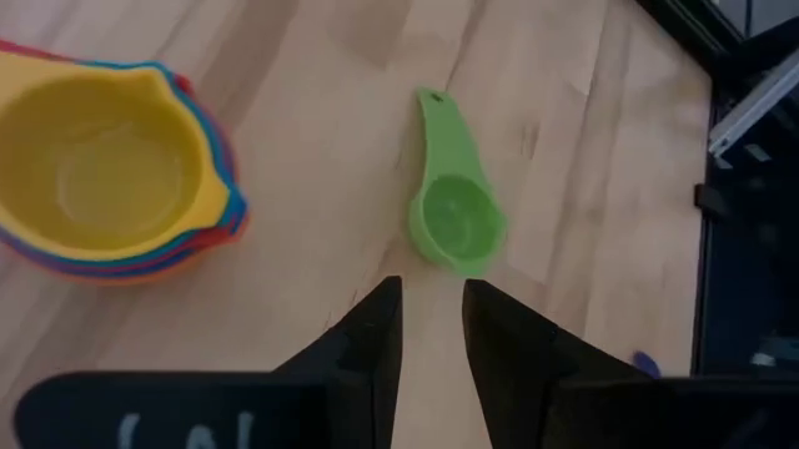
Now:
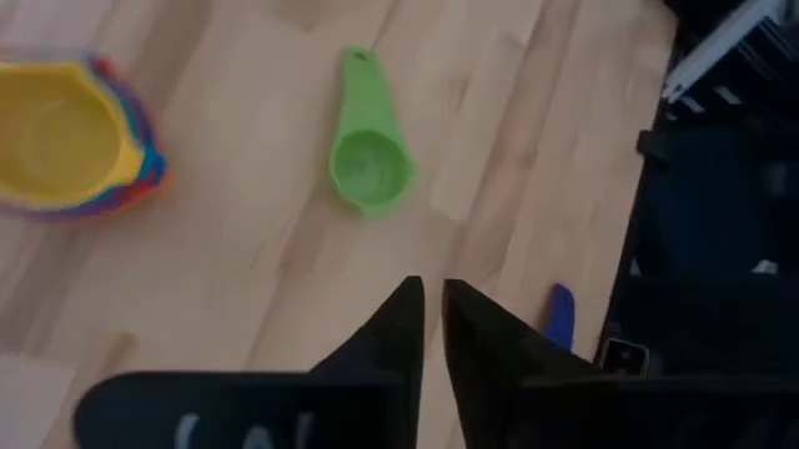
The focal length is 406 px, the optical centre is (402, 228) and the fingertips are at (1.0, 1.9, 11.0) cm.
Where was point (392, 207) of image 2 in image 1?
[484, 263]
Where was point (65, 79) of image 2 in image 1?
[137, 91]
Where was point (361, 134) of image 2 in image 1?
[448, 179]
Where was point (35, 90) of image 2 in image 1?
[93, 107]
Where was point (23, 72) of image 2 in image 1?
[84, 81]
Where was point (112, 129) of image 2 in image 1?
[191, 158]
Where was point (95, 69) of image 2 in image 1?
[174, 82]
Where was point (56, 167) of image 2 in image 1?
[106, 210]
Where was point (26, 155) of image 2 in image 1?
[68, 194]
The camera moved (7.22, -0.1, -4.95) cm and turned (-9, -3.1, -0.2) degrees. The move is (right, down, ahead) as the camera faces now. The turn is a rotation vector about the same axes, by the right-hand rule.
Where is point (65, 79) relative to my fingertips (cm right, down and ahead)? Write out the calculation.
Same point in image 1: (137, 91)
Lens distortion: small
Corrected for the turn = (137, 91) rotated by (9, 3.1, 0.2) degrees = (151, 21)
Disparity in x = 151 - 65 = 86 px
Pixels from centre = 151 - 402 = -251 px
Depth = (focal length * move right - pixels from centre * move ahead) / disparity = (406 * 7.22 - (-251) * (-4.95)) / 86 = (2931.32 - 1242.45) / 86 = 1688.87 / 86 = 19.6 cm
Right of the camera: about -16.5 cm
Down from the camera: about -7.4 cm
From the fingertips = (right, down, depth) - fingertips = (-16.5, -7.4, 19.6) - (1.0, 1.9, 11.0) = (-17.5, -9.3, 8.6) cm
Between the fingers? no
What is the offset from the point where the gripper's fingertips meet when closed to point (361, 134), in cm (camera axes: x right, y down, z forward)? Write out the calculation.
Same point in image 1: (448, 179)
Lens distortion: small
Corrected for the turn = (448, 179) rotated by (9, 3.1, 0.2) degrees = (473, 112)
Disparity in x = 473 - 361 = 112 px
Pixels from centre = 473 - 402 = 71 px
Depth = (focal length * move right - pixels from centre * move ahead) / disparity = (406 * 7.22 - 71 * (-4.95)) / 112 = (2931.32 - (-351.45)) / 112 = 3282.77 / 112 = 29.3 cm
Right of the camera = (x - centre x) * depth / focal length = (361 - 402) * 29.3 / 406 = -3.0 cm
Down from the camera = (y - centre y) * depth / focal length = (134 - 228) * 29.3 / 406 = -6.8 cm
From the fingertips = (right, down, depth) - fingertips = (-3.0, -6.8, 29.3) - (1.0, 1.9, 11.0) = (-4.0, -8.7, 18.3) cm
Between the fingers? no
